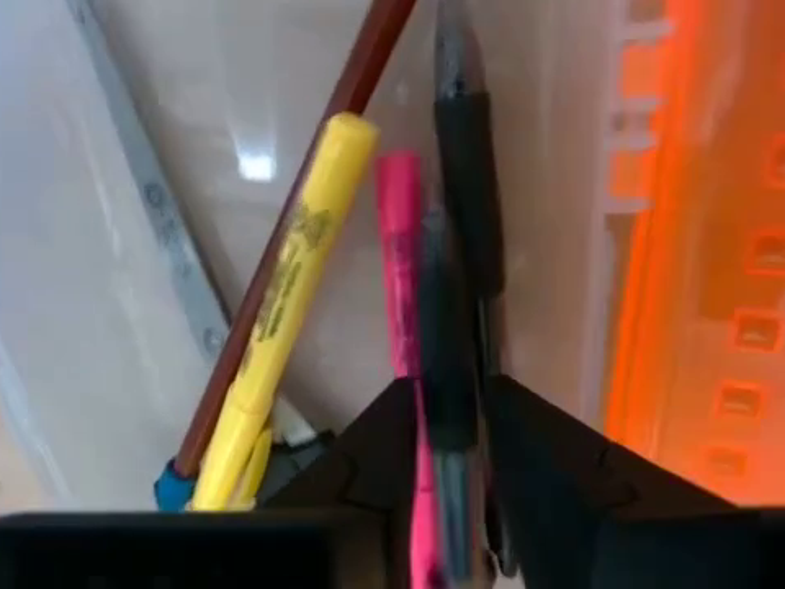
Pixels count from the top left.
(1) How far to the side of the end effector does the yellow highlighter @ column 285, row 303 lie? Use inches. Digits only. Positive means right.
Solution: -1.3
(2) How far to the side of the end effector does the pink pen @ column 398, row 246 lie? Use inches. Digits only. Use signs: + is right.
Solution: -0.4
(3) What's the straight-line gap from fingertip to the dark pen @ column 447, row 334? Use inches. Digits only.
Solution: 0.7
